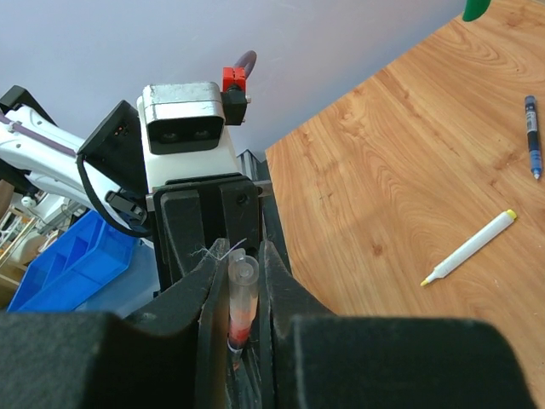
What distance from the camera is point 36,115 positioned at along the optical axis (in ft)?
1.30

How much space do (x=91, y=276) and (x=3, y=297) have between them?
10.413 feet

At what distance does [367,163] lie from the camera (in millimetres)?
531

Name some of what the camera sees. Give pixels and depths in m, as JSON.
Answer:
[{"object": "white pen", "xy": [470, 246], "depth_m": 0.363}, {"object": "desk", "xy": [415, 153], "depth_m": 0.487}, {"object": "blue-black pen", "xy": [532, 136], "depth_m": 0.392}]

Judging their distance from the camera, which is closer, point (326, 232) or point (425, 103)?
point (326, 232)

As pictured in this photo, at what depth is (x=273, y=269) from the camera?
10.8 centimetres

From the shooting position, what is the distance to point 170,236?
204 millimetres

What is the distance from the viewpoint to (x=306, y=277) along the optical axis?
47.2cm

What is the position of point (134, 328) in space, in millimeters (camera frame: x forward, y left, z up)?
(41, 15, -14)

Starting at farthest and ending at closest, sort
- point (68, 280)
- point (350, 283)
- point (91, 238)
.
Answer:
point (91, 238) → point (68, 280) → point (350, 283)

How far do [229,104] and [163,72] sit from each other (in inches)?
19.71

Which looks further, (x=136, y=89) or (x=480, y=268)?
(x=136, y=89)

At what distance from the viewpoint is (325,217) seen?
1.695 ft

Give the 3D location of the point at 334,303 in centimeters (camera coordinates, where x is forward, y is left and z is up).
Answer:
(42.5, -7.1, -11.4)

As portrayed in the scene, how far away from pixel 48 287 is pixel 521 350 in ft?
2.58

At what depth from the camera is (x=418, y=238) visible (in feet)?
1.34

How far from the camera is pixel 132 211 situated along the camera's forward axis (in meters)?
0.34

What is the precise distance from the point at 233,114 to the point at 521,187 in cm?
32.0
